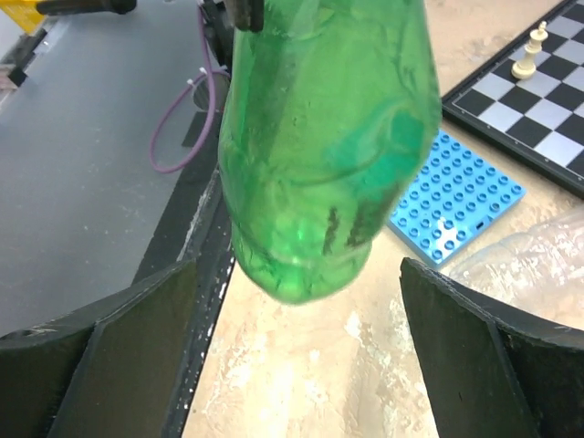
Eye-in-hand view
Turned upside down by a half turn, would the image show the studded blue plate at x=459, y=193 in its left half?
yes
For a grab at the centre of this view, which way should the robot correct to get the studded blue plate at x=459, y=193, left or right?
right
